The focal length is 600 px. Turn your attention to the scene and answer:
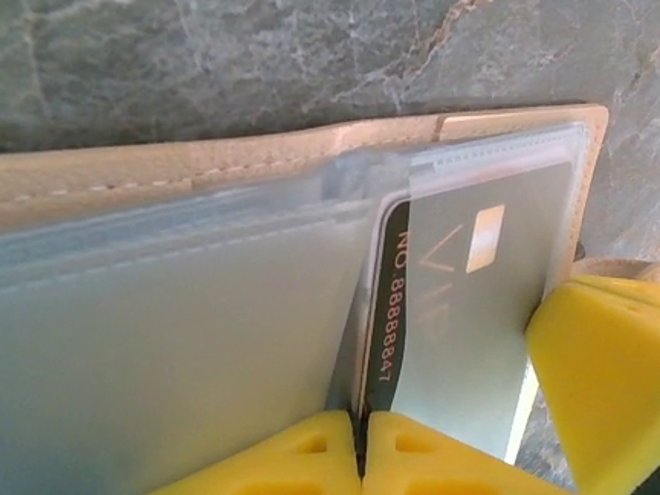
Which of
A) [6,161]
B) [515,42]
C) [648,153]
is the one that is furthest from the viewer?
[648,153]

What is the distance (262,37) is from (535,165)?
0.063 metres

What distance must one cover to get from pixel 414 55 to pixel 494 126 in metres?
0.024

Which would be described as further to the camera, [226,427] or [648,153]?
[648,153]

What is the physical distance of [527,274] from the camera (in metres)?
0.121

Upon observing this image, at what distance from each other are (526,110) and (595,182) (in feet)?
0.152

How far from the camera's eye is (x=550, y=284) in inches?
5.12

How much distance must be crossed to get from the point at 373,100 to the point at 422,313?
3.6 cm

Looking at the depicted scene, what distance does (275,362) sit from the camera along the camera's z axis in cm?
7.8

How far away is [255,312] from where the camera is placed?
7.3cm

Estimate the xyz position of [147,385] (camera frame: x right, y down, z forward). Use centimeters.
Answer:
(-1.9, 1.5, 6.6)

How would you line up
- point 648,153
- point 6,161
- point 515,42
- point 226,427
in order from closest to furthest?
point 6,161 → point 226,427 → point 515,42 → point 648,153

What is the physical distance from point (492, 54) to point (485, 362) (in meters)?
0.060

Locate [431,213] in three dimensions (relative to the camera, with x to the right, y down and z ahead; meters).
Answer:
(0.015, -0.005, 0.090)

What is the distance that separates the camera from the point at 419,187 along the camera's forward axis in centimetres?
8.6

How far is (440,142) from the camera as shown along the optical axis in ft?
0.295

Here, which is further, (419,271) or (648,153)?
(648,153)

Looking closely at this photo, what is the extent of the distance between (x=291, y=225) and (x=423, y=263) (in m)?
0.029

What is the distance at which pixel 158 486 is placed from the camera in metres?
0.070

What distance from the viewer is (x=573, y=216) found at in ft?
0.419

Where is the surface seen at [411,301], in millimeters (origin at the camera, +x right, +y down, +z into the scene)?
(13, 8, 94)

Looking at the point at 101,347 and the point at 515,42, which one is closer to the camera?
the point at 101,347

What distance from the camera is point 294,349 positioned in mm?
79
